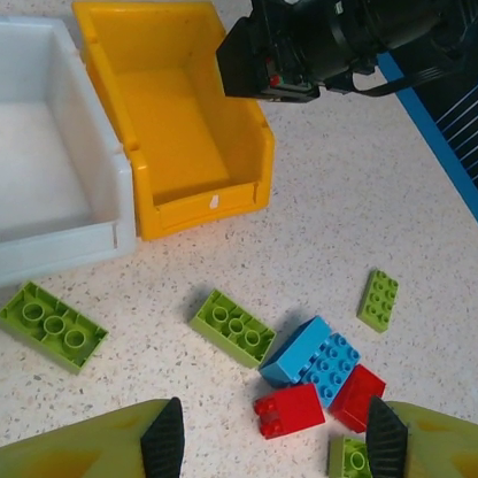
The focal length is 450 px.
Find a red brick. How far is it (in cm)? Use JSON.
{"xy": [290, 411], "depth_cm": 33.4}
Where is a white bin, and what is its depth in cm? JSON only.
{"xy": [6, 168], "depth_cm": 34.7}
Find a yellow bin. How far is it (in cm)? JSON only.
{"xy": [172, 122], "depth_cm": 43.3}
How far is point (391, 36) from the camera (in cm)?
28.0
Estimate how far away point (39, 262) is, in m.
0.293
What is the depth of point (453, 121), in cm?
69.9
